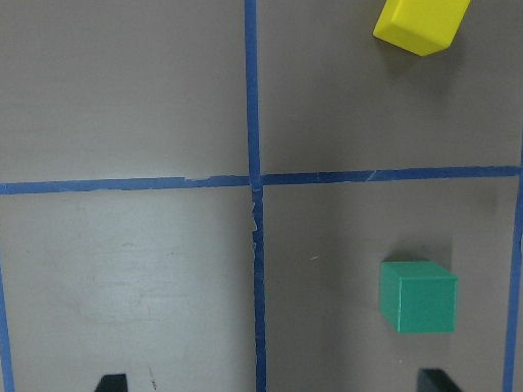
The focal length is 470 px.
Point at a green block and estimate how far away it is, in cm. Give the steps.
Position in the image: (418, 291)
Opposite edges: (379, 297), (456, 297)
Apparent span = 456 - 379 = 77 px
Actual span ≈ 6.5 cm
Distance from the camera = focal length × actual span / apparent span = 470 × 6.5 / 77 = 39.7 cm
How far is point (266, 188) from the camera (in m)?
0.425
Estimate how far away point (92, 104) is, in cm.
41.1
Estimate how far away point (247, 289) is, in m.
0.441
